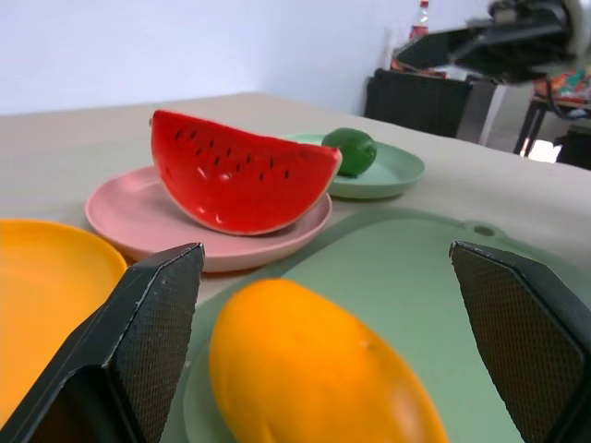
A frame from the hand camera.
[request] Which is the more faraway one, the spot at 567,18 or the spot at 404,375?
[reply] the spot at 567,18
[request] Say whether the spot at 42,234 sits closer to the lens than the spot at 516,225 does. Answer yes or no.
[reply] yes
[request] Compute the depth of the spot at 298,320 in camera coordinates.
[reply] 13.3 cm
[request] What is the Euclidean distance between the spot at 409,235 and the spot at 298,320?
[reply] 20.7 cm
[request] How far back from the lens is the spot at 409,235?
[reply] 31.5 cm
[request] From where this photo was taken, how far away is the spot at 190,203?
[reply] 28.3 cm
